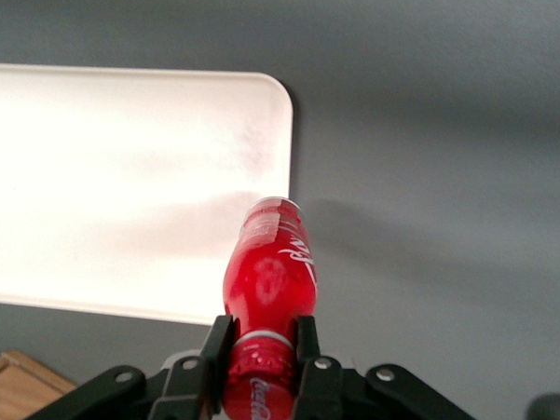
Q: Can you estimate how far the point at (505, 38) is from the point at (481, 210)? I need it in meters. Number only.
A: 0.154
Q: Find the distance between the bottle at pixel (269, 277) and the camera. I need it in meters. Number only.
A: 0.162
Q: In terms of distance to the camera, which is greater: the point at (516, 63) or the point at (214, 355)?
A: point at (516, 63)
